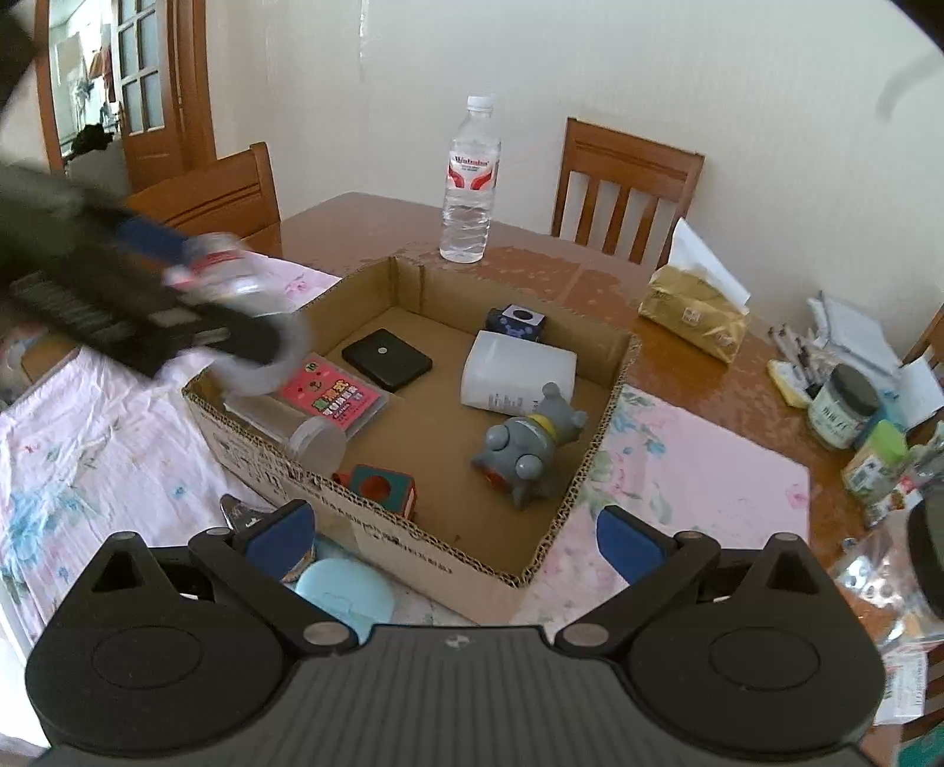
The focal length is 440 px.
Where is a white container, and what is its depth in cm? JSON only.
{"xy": [506, 374], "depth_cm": 31.9}
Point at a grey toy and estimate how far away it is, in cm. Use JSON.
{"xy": [516, 459], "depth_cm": 26.7}
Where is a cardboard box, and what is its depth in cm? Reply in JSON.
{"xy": [502, 541], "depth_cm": 26.4}
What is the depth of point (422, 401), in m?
0.350
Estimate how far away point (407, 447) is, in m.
0.315
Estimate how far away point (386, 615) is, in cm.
22.4
